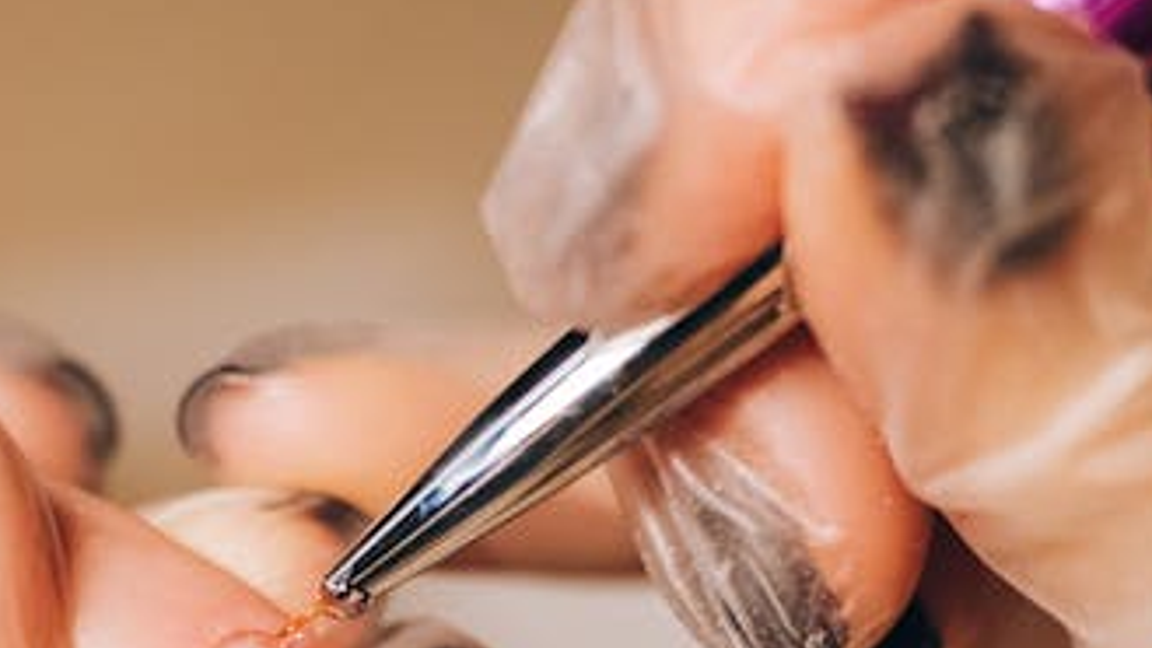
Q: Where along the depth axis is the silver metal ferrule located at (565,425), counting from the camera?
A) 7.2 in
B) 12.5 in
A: B)
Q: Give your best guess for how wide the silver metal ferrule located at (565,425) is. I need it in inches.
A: 0.3 in
